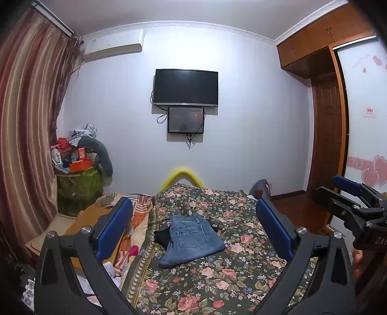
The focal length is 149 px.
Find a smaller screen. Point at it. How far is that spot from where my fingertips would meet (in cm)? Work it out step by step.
Where the fingertips would meet: pixel (194, 195), depth: about 13.1 cm
Smaller screen: pixel (186, 120), depth: about 158.7 cm
Forward = object depth - fingertip depth = 158.7 - 13.1 = 145.6 cm
Right of the fingertips: about -9.0 cm
Down from the fingertips: about -42.2 cm
Distance = sqrt(forward^2 + right^2 + down^2) = sqrt(145.6^2 + (-9.0)^2 + (-42.2)^2) = 151.9 cm
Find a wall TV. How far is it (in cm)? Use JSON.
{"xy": [186, 87], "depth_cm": 153.7}
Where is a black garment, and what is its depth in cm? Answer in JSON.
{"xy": [163, 236], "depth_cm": 59.5}
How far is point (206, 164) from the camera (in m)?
1.78
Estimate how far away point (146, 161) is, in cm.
166.9
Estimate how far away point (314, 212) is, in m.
1.48
